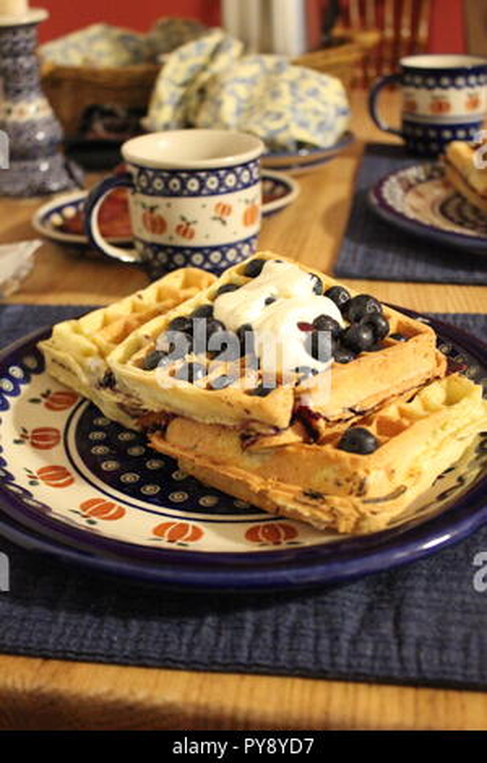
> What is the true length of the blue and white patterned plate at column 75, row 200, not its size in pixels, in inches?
7.6 inches.
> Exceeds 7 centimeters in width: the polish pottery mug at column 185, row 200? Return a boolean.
True
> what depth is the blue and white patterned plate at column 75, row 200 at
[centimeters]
98.6 centimeters.
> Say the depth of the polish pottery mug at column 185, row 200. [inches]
33.0 inches.
